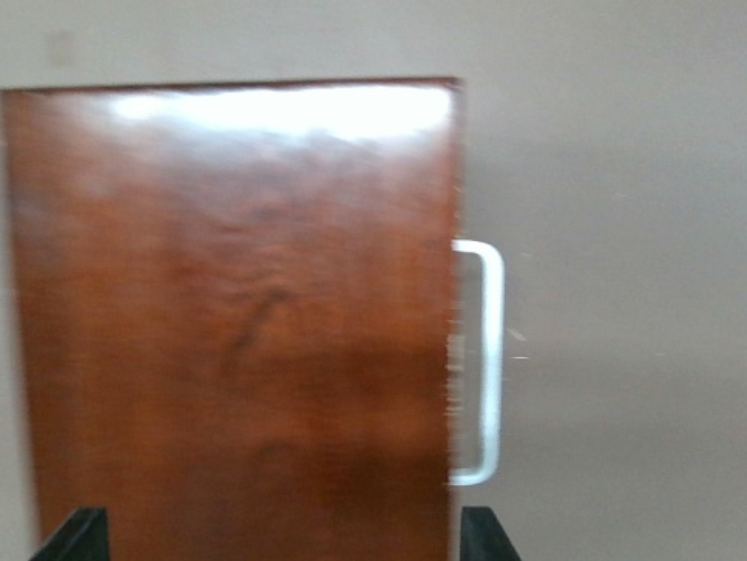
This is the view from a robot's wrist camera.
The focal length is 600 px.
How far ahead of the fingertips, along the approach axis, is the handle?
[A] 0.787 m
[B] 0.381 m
[B]

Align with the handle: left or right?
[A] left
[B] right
[B]

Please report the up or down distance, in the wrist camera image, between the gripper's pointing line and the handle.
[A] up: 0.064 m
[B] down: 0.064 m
[A]

